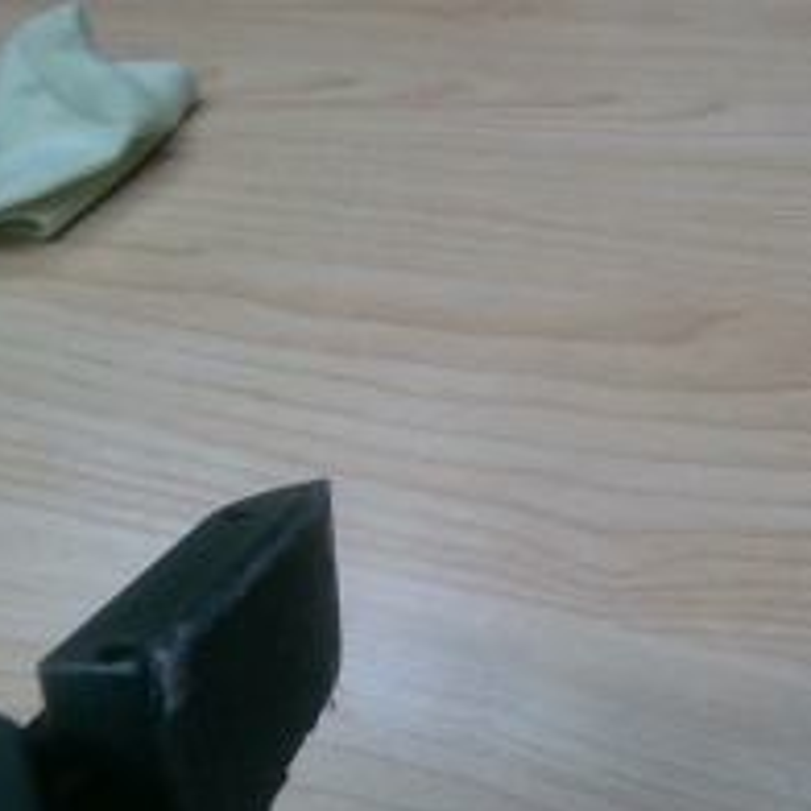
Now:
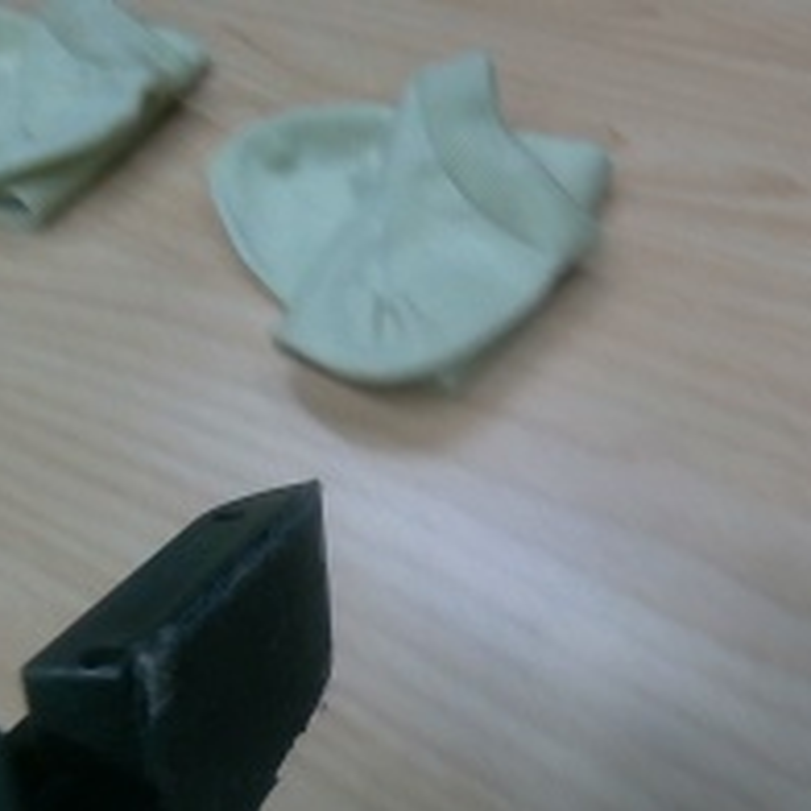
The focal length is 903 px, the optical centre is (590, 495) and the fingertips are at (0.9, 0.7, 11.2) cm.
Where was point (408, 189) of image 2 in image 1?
[12, 104]
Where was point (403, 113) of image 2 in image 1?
[6, 54]
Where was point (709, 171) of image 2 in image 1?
[285, 80]
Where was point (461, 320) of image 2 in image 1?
[49, 174]
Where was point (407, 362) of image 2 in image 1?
out of view
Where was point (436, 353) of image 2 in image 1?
[23, 193]
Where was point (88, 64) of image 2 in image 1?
out of view
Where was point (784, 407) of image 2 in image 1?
[324, 204]
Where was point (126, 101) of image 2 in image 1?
out of view
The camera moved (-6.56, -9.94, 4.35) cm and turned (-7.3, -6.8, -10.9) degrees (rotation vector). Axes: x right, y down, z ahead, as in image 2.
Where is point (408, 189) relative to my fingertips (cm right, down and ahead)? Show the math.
Match in image 1: (12, 104)
Lens distortion: small
With the camera's turn undone = (12, 104) rotated by (7.3, 6.8, 10.9) degrees = (211, -107)
Shift in y = -107 - 189 = -296 px
Pixels from centre = -107 - 495 = -602 px
Depth = (focal length · move down - pixels from centre · move ahead) / shift = (903 · (-9.94) - (-602) · 4.35) / (-296) = (-8975.82 - (-2618.7)) / (-296) = -6357.12 / (-296) = 21.5 cm
Right of the camera = (x - centre x) · depth / focal length = (408 - 590) · 21.5 / 903 = -4.3 cm
Down from the camera = (y - centre y) · depth / focal length = (189 - 495) · 21.5 / 903 = -7.3 cm
Offset = (right, down, depth) - fingertips = (-4.3, -7.3, 21.5) - (0.9, 0.7, 11.2) = (-5.2, -8.0, 10.3) cm
If I closed now, would that point be between the fingertips? no
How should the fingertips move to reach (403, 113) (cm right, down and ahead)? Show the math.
Match in image 1: (6, 54)
Lens distortion: small
With the camera's turn undone = (6, 54) rotated by (7.3, 6.8, 10.9) degrees = (212, -162)
Shift in y = -162 - 113 = -275 px
Pixels from centre = -162 - 495 = -657 px
Depth = (focal length · move down - pixels from centre · move ahead) / shift = (903 · (-9.94) - (-657) · 4.35) / (-275) = (-8975.82 - (-2857.95)) / (-275) = -6117.87 / (-275) = 22.2 cm
Right of the camera = (x - centre x) · depth / focal length = (403 - 590) · 22.2 / 903 = -4.6 cm
Down from the camera = (y - centre y) · depth / focal length = (113 - 495) · 22.2 / 903 = -9.4 cm
Offset = (right, down, depth) - fingertips = (-4.6, -9.4, 22.2) - (0.9, 0.7, 11.2) = (-5.5, -10.1, 11.0) cm
If I closed now, would that point be between the fingertips? no
